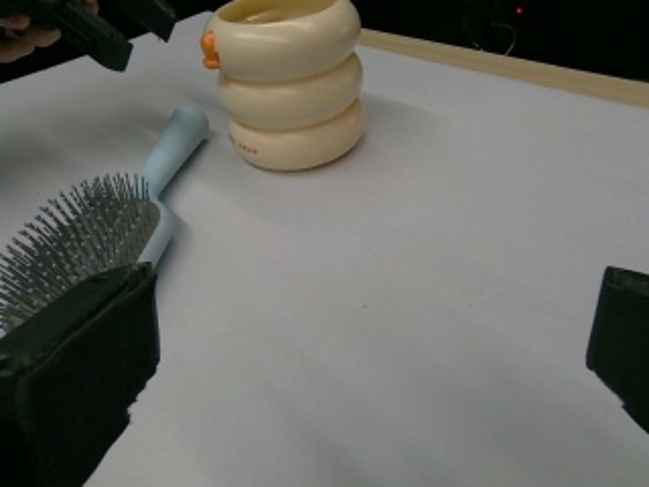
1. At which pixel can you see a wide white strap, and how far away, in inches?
not in the image
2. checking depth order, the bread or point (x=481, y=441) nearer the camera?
can't see any bread
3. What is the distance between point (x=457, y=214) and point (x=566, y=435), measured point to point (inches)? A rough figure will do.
5 inches
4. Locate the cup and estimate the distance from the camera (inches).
(x=291, y=86), 11 inches
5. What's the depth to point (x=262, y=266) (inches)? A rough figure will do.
10 inches
